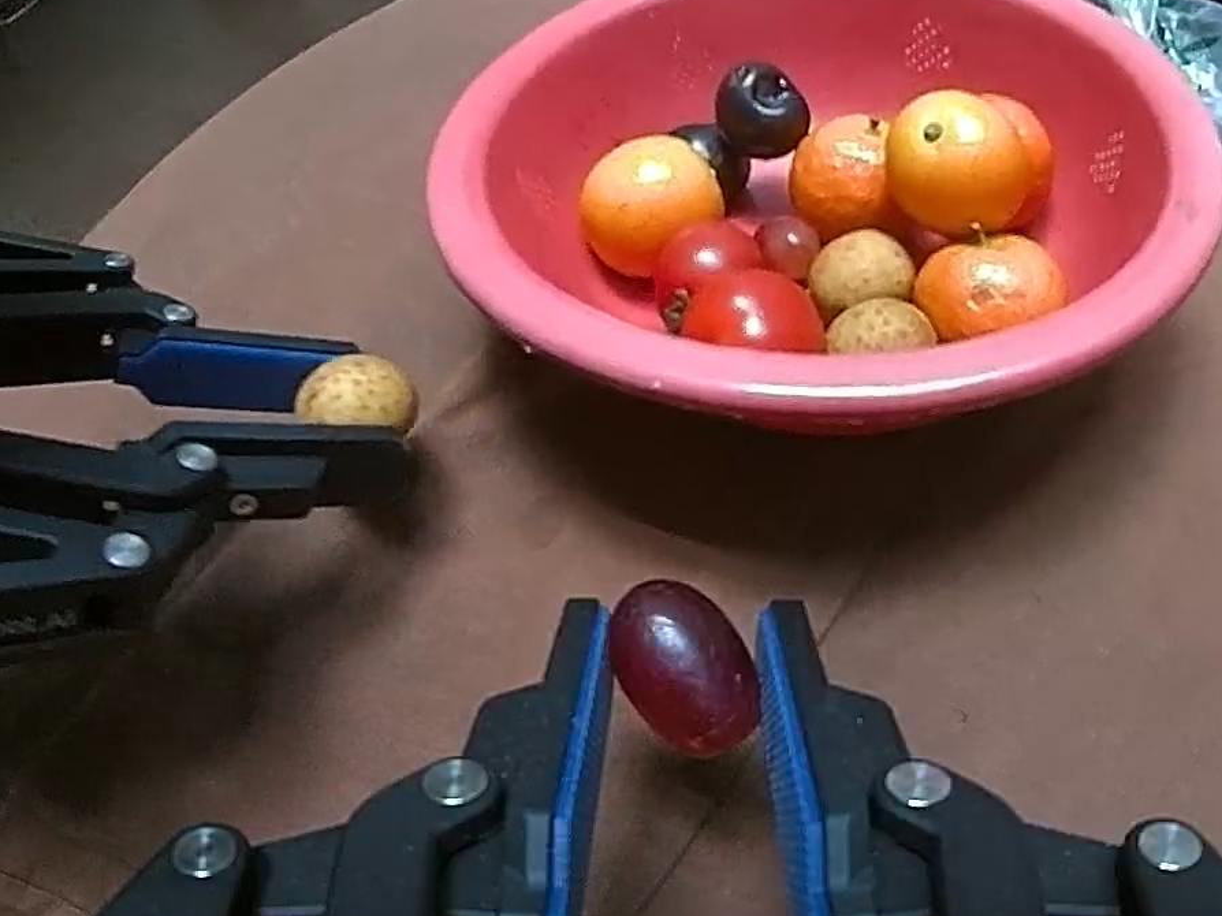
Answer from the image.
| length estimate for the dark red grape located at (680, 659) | 27 mm |
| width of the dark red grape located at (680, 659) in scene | 18 mm |
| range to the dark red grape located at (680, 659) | 111 mm |
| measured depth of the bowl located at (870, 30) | 248 mm |
